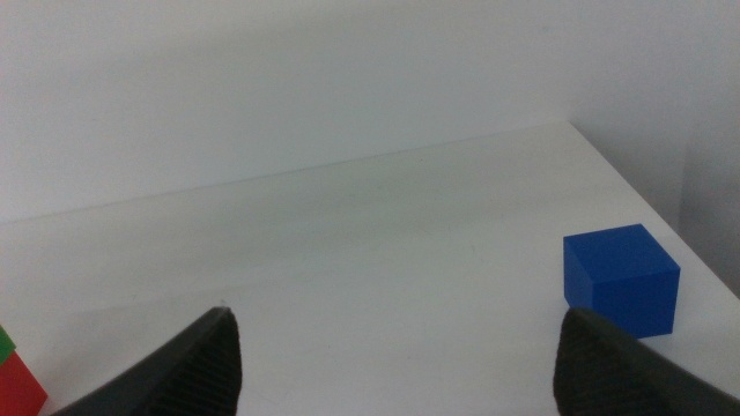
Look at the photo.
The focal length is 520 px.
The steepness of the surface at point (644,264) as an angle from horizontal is 2°.
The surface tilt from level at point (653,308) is 88°.
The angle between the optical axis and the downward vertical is 61°.
